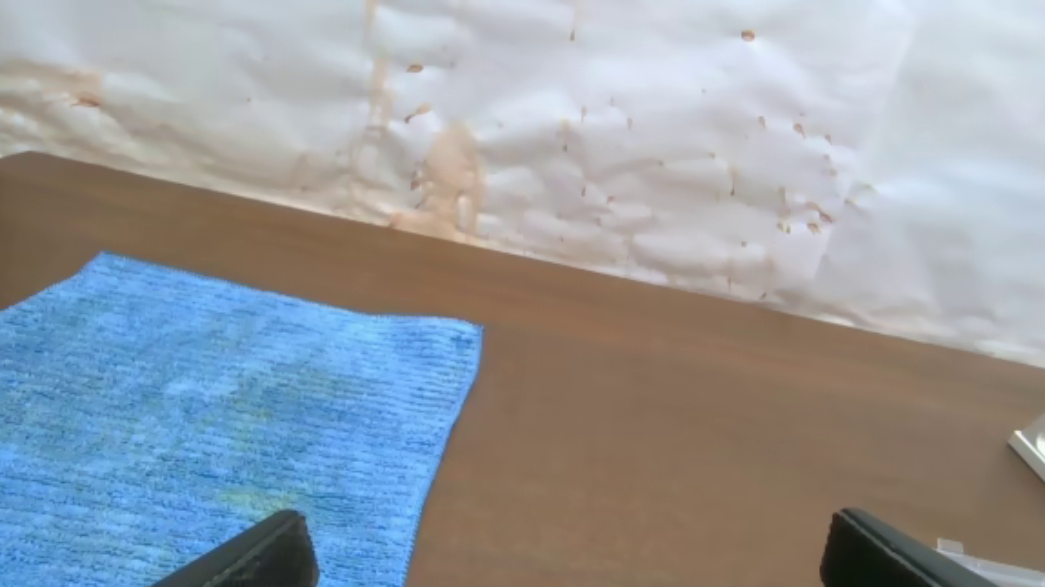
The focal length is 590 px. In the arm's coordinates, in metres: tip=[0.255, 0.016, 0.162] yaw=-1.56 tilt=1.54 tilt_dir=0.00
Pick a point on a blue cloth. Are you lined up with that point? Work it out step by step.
Blue cloth: pixel (206, 402)
Going straight down, the gripper lands: below the image
Gap right in the image ≈ -0.183 m
Gap up in the image ≈ 0.198 m
Image right, in the arm's axes = (cos(yaw), sin(yaw)) = (cos(-1.56), sin(-1.56)) = (0.011, -1.000)
Image up, in the arm's axes = (-sin(yaw), cos(yaw)) = (1.000, 0.011)
Move = gap right * image right + gap up * image up = -0.183 * (0.011, -1.000) + 0.198 * (1.000, 0.011) = (0.196, 0.185) m
Goal = tip + move = (0.255, 0.016) + (0.196, 0.185) = (0.451, 0.201) m
Length of the move = sqrt(0.196^2 + 0.185^2) = 0.270 m
Lined up (within 0.02 m)? 0.270 >= 0.02, so no
